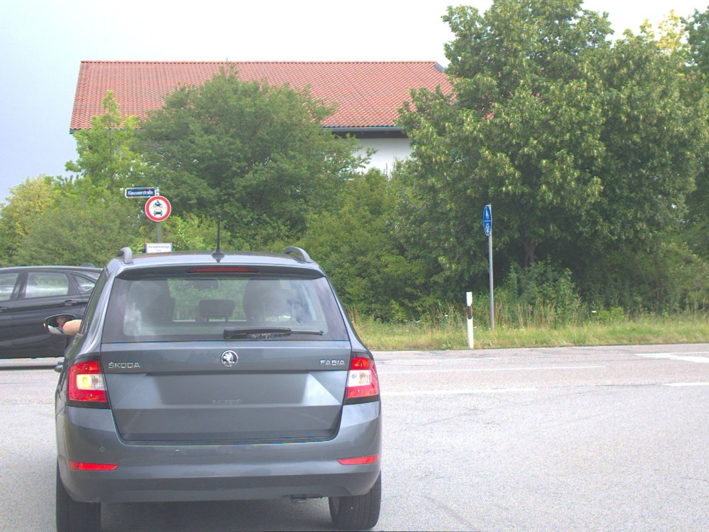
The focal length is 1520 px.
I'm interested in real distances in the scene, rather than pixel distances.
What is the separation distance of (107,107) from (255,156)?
44.2ft

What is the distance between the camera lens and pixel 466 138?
34.9 metres

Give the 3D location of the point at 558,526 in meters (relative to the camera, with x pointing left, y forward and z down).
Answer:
(-1.10, 8.25, 1.40)

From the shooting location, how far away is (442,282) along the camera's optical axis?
3715cm

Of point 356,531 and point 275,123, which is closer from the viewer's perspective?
point 356,531

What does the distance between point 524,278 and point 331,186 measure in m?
9.49

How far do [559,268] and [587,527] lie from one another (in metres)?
28.1

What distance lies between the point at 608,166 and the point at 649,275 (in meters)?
6.35

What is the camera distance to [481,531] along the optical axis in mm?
8114

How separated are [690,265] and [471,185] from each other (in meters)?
8.11

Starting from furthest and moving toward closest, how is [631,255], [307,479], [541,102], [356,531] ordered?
[631,255] → [541,102] → [356,531] → [307,479]

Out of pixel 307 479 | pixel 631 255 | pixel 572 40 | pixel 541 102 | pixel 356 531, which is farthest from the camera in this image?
pixel 631 255

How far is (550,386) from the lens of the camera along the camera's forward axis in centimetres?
1624

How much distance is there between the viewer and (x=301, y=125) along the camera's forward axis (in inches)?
1622

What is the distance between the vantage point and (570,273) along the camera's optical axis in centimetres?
3671

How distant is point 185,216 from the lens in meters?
39.9

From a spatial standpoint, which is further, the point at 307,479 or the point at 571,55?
the point at 571,55

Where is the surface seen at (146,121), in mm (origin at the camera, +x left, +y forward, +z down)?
(6449, 46944, -4444)

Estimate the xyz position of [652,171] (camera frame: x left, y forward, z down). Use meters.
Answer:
(-7.04, 35.84, -2.22)

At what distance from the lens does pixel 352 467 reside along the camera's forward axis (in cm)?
714

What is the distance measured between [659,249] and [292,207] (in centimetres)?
1042

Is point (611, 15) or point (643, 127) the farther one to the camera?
point (611, 15)

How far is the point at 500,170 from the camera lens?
34.4 metres
